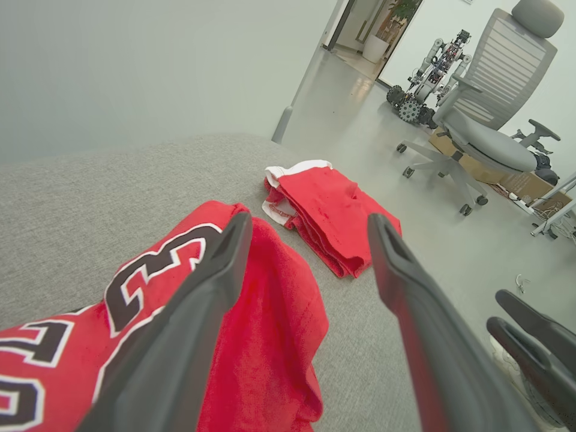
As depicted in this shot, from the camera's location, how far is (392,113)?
2.44 m

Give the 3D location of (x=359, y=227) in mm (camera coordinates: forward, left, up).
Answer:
(301, -74, -11)

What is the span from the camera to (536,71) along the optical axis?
1406mm

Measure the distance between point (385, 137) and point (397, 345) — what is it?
1.87 meters

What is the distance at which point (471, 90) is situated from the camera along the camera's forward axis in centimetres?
143.5

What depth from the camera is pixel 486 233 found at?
4.864 feet

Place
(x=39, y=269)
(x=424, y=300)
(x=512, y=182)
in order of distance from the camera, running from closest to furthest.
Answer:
(x=424, y=300) → (x=39, y=269) → (x=512, y=182)

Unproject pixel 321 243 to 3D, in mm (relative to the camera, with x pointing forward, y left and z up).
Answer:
(287, -34, -27)

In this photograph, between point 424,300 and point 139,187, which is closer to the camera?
point 424,300

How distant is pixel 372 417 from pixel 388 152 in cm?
171.0

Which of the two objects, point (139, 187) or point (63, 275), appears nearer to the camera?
point (63, 275)

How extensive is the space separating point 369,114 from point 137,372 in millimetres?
2354

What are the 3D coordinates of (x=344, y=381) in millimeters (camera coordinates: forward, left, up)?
(206, -40, -117)

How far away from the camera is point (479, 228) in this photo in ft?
4.84

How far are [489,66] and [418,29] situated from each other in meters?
1.56

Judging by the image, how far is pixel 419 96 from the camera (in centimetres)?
238.0

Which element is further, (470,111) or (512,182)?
(512,182)

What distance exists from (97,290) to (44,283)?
30mm

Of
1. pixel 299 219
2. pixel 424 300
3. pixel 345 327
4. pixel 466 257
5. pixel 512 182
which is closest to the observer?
pixel 424 300

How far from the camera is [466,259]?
46.46 inches

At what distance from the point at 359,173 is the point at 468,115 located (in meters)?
0.75

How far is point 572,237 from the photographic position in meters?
2.12

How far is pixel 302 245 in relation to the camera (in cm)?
28.7
